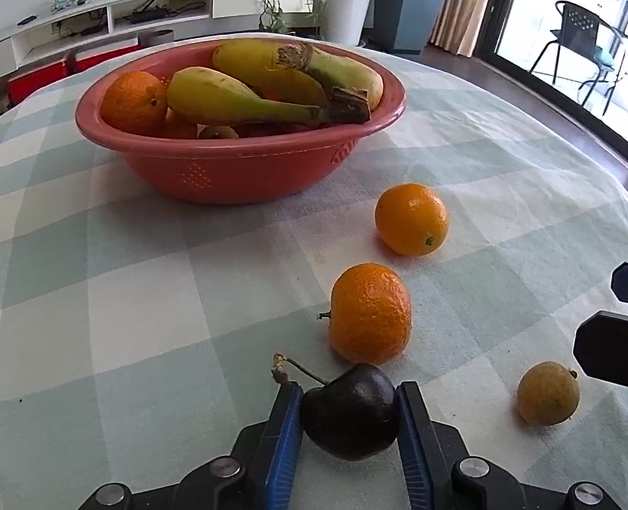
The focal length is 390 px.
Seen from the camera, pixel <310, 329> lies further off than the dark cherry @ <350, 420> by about 57 millimeters.
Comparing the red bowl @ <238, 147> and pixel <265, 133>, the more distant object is pixel <265, 133>.
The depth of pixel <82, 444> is 114 millimeters.
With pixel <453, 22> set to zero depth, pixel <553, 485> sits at -1984 millimeters.
